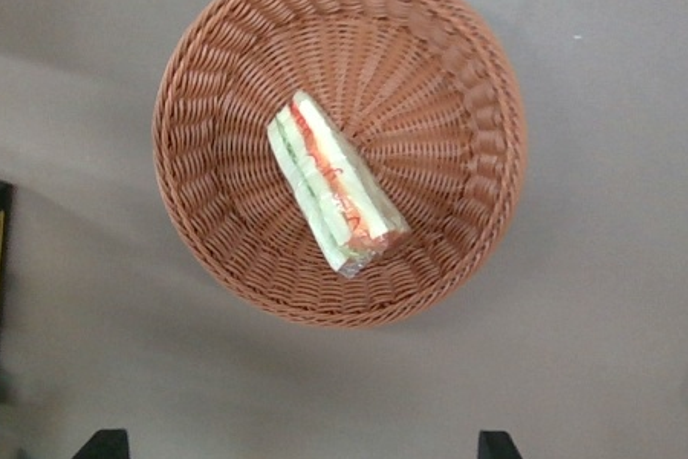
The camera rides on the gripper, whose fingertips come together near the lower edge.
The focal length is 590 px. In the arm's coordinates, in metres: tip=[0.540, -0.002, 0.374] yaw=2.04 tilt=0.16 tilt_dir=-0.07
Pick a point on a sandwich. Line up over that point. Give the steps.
Sandwich: pixel (335, 181)
Where the gripper would land: (364, 209)
Gap right in the picture ≈ -0.022 m
Gap up in the picture ≈ 0.017 m
Picture right, in the arm's axes = (cos(yaw), sin(yaw)) = (cos(2.04), sin(2.04)) = (-0.452, 0.892)
Picture up, in the arm's axes = (-sin(yaw), cos(yaw)) = (-0.892, -0.452)
Move = gap right * picture right + gap up * picture up = -0.022 * (-0.452, 0.892) + 0.017 * (-0.892, -0.452) = (-0.005, -0.027) m
Goal = tip + move = (0.540, -0.002) + (-0.005, -0.027) = (0.535, -0.029) m
Distance to move = sqrt((-0.005)^2 + (-0.027)^2) = 0.027 m
Already lined up (within 0.02 m)? 0.027 >= 0.02, so no
